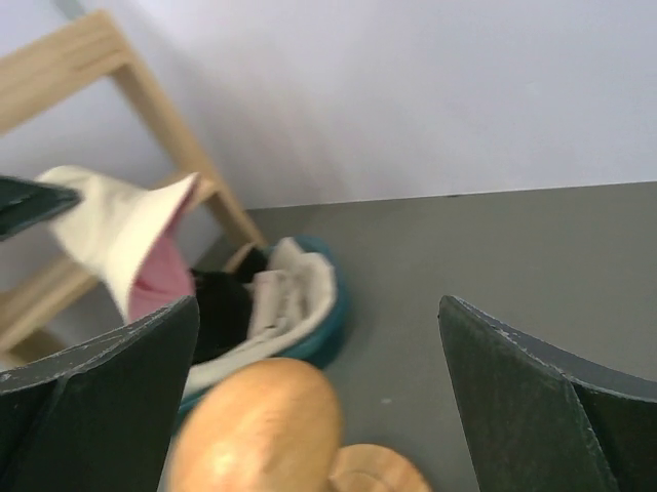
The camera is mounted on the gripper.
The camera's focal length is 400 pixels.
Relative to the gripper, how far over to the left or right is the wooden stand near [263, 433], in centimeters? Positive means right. -3.4
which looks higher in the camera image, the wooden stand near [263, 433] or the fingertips The fingertips.
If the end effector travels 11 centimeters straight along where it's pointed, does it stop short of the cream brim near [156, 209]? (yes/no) Yes.
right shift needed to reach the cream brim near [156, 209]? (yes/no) No.
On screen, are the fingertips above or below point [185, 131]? Below.
